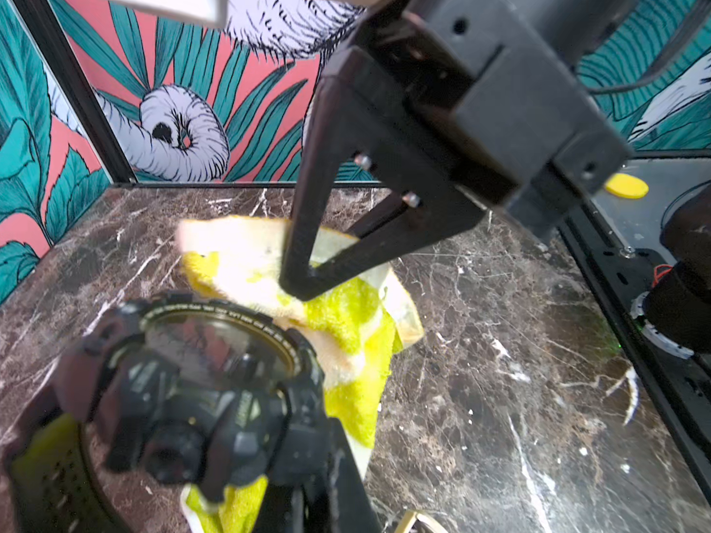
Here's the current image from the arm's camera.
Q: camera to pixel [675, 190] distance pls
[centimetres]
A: 50.1
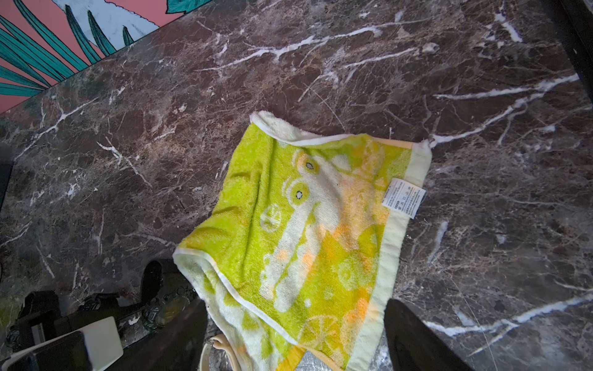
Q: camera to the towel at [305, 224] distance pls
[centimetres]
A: 23.5
